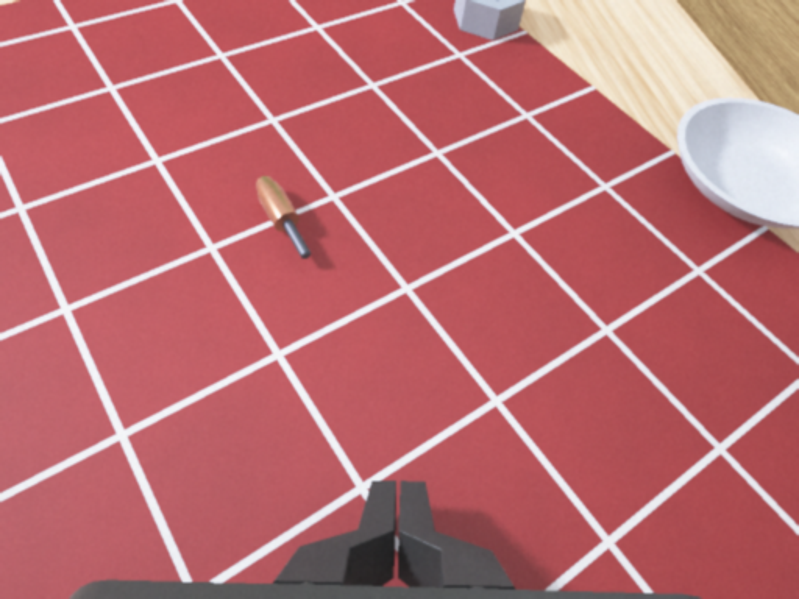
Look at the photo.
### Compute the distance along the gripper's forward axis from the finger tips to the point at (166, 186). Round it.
around 9 centimeters

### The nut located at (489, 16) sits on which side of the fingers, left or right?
right

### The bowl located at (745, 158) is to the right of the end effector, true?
yes

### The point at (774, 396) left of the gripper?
no

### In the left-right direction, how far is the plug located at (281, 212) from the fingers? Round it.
5 centimeters to the left

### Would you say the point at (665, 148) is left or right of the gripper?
right

